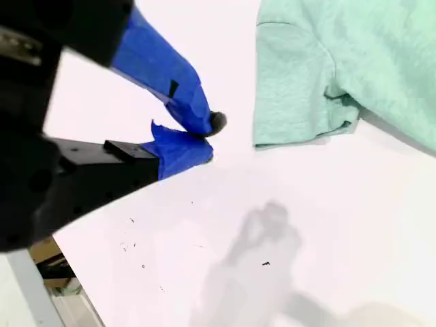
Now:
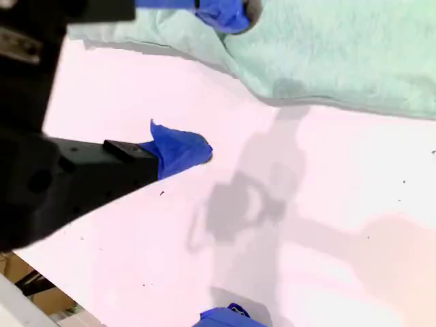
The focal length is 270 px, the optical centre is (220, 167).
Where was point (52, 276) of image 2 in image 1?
[82, 274]
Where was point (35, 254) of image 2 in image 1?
[70, 241]
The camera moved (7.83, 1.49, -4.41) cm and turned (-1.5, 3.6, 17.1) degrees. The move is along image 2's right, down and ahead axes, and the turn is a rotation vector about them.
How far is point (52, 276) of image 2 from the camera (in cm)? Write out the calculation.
Same point in image 1: (82, 274)
Lens distortion: small
Without the rotation = (82, 274) rotated by (1.5, -3.6, -17.1) degrees = (100, 308)
Parallax in x = 100 - 52 = 48 px
Pixels from centre = 100 - 220 = -120 px
Depth = (focal length × move right - pixels from centre × move ahead) / parallax = (270 × 7.83 - (-120) × (-4.41)) / 48 = (2114.1 - 529.2) / 48 = 1584.9 / 48 = 33.0 cm
